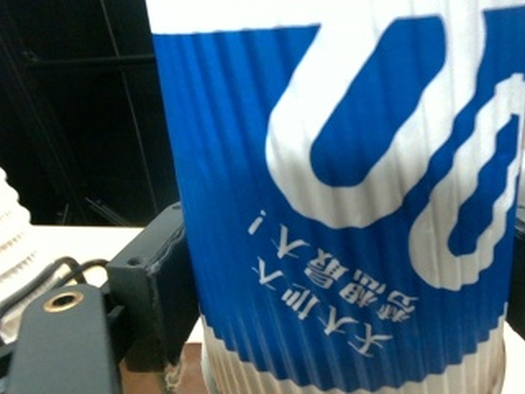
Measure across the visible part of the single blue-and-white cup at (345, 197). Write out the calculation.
Real span ≈ 5.7 cm
Endpoints: (181, 197), (517, 197)
Span in the image = 517 - 181 = 336 px
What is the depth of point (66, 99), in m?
1.255
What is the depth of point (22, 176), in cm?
126.3
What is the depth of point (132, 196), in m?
1.434
